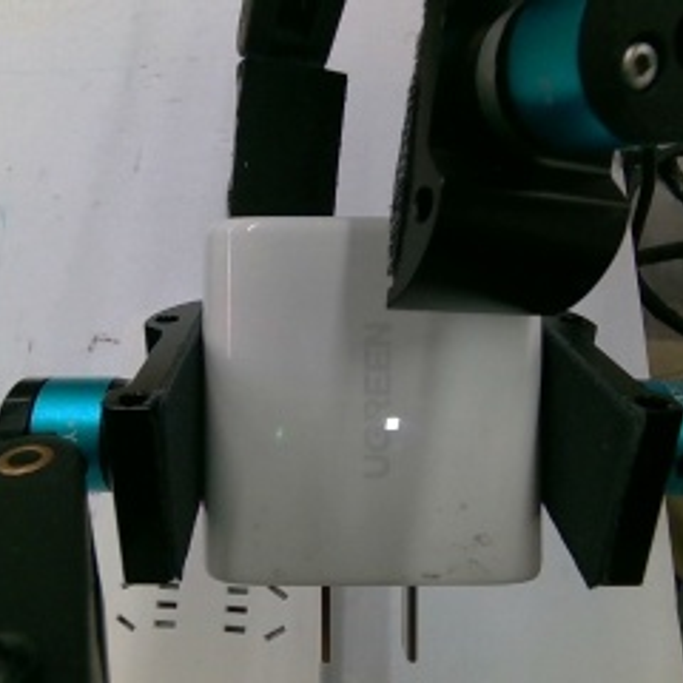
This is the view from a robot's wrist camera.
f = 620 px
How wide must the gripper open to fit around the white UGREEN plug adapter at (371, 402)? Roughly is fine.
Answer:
2 in
